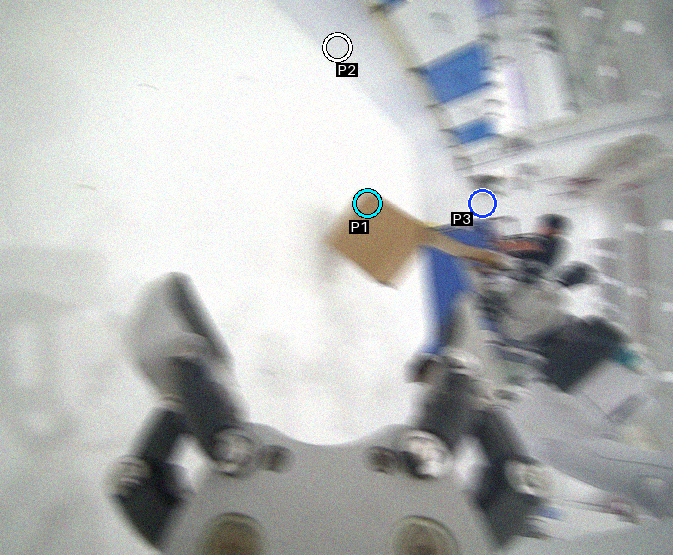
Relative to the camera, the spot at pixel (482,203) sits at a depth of 5.72 m.
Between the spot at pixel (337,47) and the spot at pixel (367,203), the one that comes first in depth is the spot at pixel (367,203).
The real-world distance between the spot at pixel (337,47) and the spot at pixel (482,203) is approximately 5.28 m.
